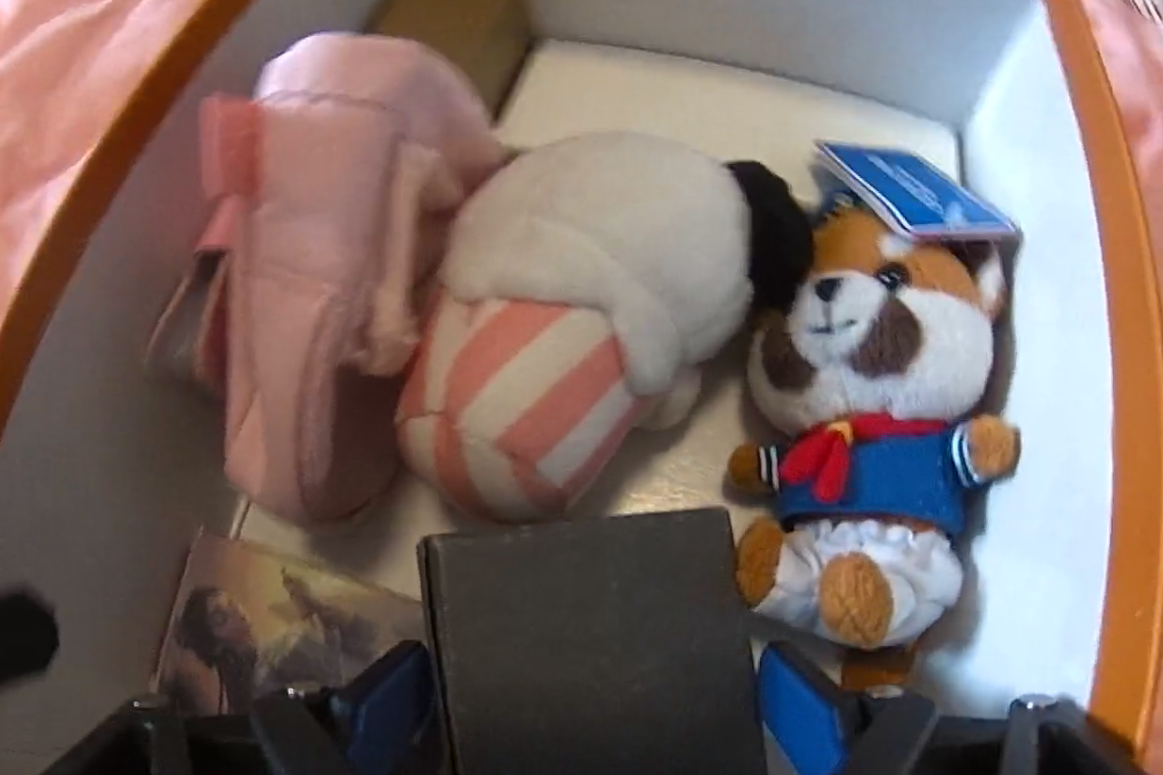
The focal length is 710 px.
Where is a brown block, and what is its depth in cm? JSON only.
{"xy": [460, 25], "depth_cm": 18.7}
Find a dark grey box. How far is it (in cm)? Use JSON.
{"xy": [591, 656], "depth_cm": 13.2}
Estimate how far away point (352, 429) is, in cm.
16.5
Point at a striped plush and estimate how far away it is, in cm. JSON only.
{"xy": [554, 327], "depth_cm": 15.0}
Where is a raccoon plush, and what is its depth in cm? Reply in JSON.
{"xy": [874, 421], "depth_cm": 16.1}
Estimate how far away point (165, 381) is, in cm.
15.9
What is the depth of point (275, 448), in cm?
14.8
